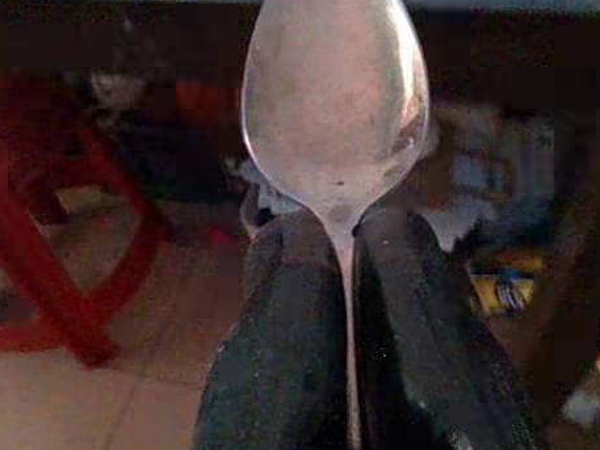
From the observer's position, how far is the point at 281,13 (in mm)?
120

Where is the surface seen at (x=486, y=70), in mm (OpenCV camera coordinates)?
(103, -86, 290)

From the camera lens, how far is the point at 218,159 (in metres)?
0.97

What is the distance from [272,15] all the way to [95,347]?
854 millimetres

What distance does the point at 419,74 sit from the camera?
11.4 cm

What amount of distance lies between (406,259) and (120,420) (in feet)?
2.88

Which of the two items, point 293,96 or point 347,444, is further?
point 293,96

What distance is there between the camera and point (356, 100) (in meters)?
0.12

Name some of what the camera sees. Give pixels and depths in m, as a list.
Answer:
- silver spoon (335, 71): 0.117 m

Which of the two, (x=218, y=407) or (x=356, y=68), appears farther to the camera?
(x=356, y=68)

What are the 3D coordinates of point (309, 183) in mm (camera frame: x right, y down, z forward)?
(2, -9, 117)

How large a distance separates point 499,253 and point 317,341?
2.668 feet

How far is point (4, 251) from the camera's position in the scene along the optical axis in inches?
27.56

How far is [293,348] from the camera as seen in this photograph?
6.3cm

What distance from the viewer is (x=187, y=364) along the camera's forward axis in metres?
0.89

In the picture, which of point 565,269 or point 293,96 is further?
point 565,269

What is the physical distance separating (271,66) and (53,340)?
870 millimetres

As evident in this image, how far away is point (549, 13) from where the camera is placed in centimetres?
25.3
